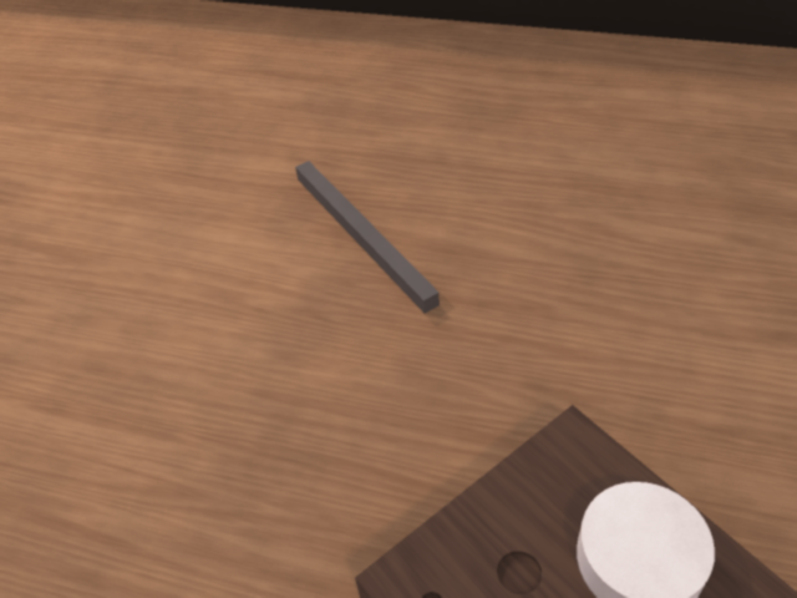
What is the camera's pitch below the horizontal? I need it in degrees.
48 degrees
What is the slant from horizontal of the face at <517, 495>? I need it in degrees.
0 degrees
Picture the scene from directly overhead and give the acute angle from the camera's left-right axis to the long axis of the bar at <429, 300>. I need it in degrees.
56 degrees
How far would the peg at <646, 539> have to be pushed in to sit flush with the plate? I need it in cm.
1.8 centimetres
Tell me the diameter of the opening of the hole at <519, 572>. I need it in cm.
1.9 centimetres
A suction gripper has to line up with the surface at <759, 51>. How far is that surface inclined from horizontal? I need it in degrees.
1 degree
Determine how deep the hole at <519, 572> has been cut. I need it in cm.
0.4 centimetres
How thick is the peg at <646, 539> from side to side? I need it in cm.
5.3 centimetres
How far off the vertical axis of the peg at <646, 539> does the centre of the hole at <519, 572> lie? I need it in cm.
5.2 centimetres
